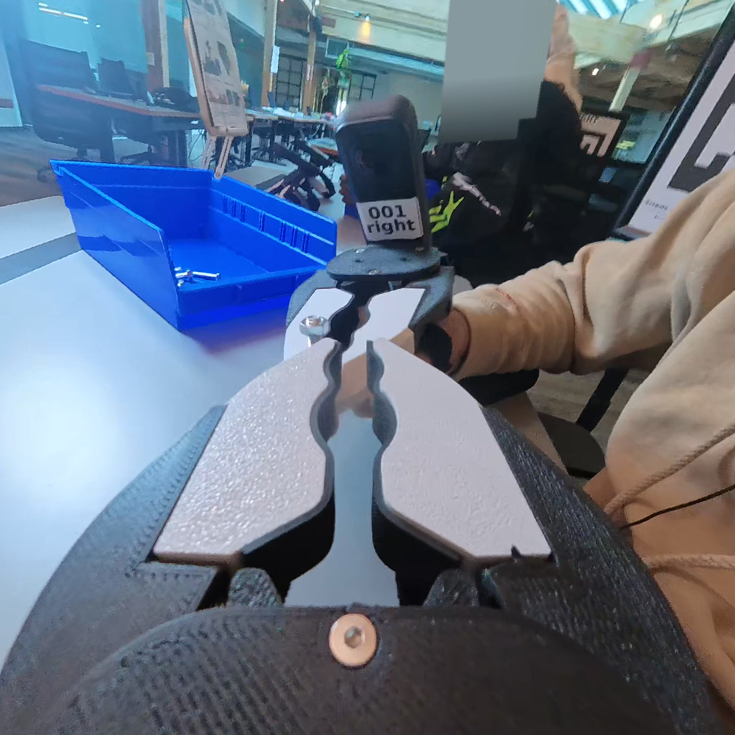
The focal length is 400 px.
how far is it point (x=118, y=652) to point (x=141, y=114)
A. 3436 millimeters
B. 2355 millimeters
A
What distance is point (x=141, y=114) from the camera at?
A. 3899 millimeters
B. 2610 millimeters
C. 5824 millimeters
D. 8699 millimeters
B
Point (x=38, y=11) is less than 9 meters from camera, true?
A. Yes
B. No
A
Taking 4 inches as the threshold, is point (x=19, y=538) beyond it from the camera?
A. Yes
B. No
A
